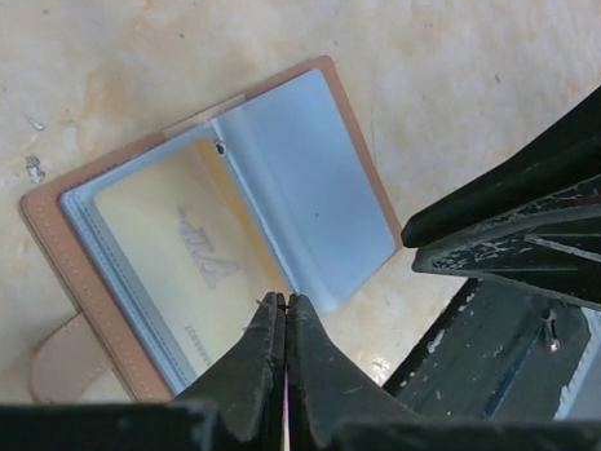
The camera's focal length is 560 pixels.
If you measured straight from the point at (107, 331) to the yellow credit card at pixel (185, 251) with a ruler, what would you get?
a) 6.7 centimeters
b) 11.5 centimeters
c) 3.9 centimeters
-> c)
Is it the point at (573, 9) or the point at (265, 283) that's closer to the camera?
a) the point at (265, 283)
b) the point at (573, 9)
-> a)
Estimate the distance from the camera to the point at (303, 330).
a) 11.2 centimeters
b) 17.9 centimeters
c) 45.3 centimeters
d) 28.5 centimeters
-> a)
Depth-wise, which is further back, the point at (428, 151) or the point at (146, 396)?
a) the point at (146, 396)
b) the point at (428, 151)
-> b)
